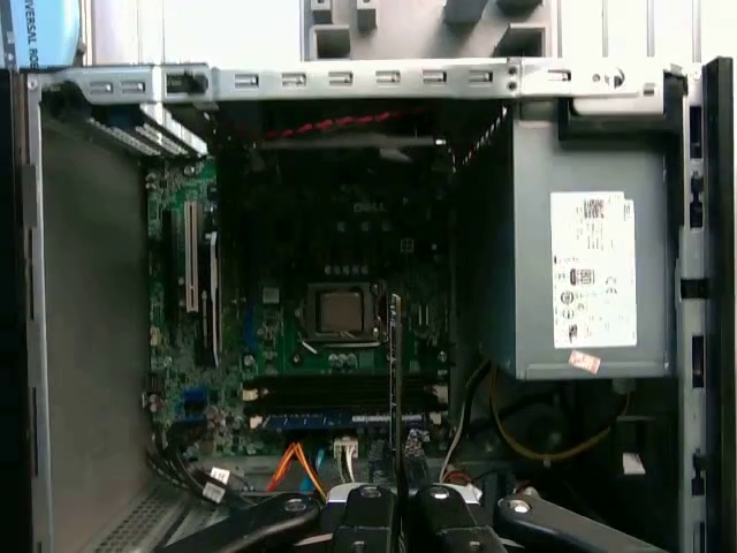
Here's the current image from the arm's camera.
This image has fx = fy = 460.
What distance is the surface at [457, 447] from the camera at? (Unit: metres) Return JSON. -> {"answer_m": 0.369}
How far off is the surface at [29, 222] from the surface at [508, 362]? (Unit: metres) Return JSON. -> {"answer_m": 0.251}
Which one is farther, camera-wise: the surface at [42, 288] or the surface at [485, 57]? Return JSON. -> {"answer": "surface at [485, 57]"}
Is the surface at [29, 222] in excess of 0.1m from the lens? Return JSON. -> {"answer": true}
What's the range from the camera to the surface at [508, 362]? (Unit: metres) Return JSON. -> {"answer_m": 0.245}
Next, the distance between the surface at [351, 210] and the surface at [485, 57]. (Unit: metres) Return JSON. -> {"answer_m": 0.170}
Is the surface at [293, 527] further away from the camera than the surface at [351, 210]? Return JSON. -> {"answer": false}
